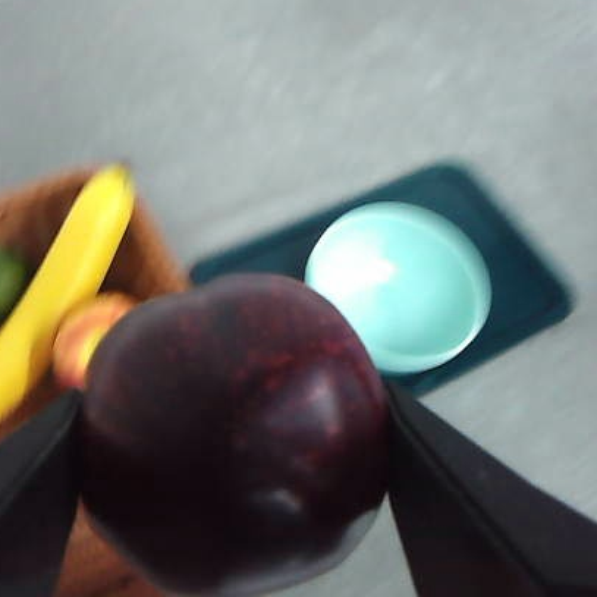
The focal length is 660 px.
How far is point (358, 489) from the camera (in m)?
0.111
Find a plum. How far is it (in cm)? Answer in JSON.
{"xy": [235, 421], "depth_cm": 10.7}
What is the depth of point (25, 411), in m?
0.442
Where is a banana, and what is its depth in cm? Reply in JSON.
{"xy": [8, 368], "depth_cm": 40.8}
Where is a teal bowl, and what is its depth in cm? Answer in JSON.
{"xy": [402, 273], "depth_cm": 50.9}
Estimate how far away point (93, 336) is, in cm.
39.9
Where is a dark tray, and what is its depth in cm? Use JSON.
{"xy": [528, 295], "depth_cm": 52.0}
